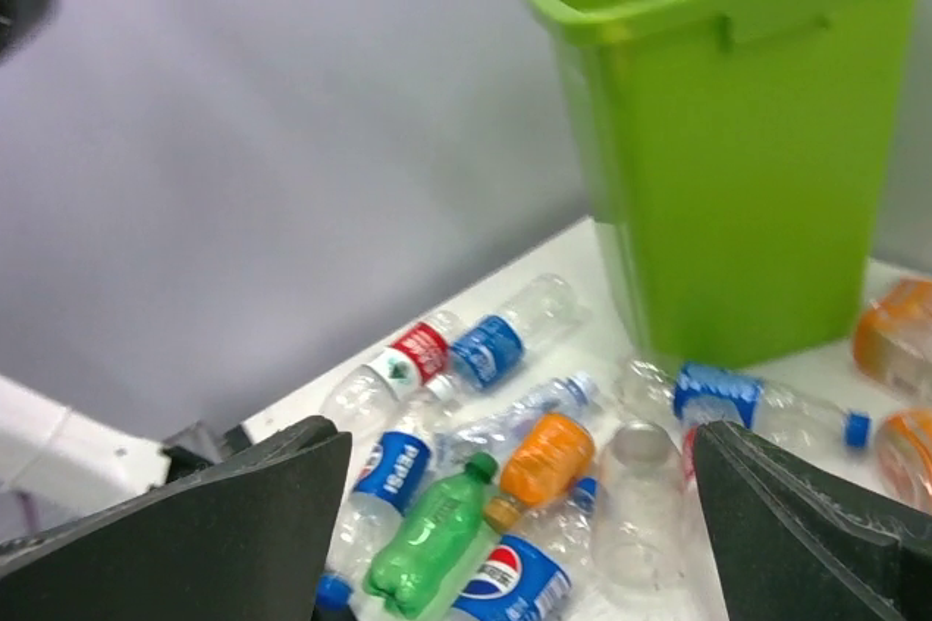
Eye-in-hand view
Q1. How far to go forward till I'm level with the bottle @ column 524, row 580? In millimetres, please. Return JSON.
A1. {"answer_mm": 97}

